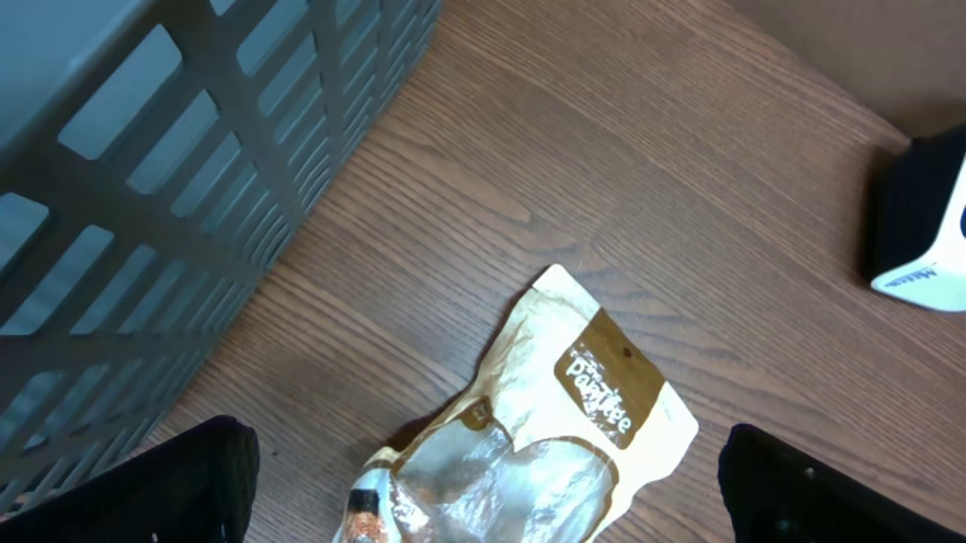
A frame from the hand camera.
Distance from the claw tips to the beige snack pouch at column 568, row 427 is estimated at 21.3 centimetres.
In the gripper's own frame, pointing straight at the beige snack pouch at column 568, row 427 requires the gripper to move down.
